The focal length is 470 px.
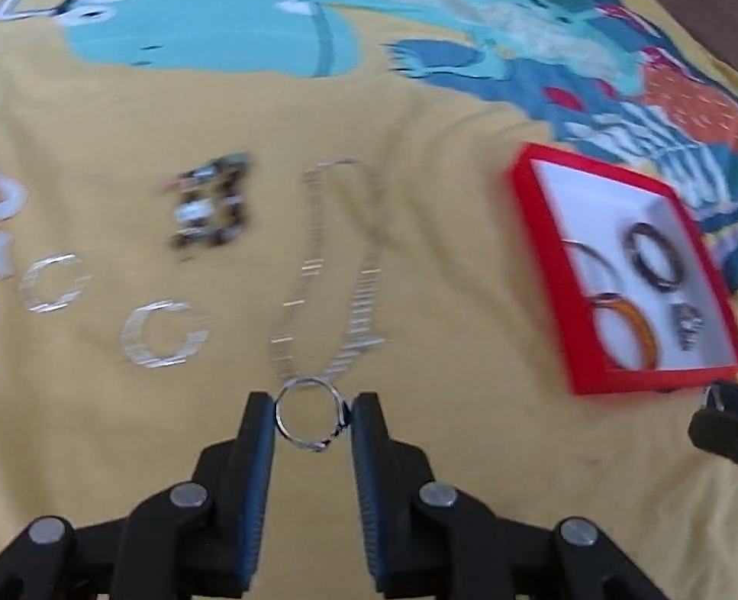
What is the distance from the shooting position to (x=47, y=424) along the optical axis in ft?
0.596

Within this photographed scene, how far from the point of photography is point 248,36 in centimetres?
41.5

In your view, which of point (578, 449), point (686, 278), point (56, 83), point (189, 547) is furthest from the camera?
point (686, 278)

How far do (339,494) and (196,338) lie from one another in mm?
108

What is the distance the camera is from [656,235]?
0.404 m

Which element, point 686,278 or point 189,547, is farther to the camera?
point 686,278

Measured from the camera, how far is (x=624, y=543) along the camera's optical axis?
0.746ft

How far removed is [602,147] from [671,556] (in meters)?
0.399

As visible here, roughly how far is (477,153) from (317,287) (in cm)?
20.7

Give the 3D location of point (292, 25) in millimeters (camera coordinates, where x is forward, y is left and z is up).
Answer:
(452, 78, 305)

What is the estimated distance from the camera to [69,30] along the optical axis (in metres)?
0.361

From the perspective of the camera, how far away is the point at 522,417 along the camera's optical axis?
260 mm

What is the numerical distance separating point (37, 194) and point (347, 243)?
214 millimetres

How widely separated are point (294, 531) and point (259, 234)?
0.571 feet

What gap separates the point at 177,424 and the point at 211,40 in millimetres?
377

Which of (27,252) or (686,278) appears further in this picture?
(686,278)

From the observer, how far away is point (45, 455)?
6.80 inches

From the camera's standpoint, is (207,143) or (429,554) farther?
(207,143)

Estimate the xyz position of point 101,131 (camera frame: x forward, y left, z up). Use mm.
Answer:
(293, 198, 127)

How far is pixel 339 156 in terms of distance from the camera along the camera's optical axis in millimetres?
338

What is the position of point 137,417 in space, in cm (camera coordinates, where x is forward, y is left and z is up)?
(20.2, 11.0, -5.8)

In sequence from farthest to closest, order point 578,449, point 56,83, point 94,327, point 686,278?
1. point 686,278
2. point 56,83
3. point 578,449
4. point 94,327

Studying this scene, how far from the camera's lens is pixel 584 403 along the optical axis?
277mm
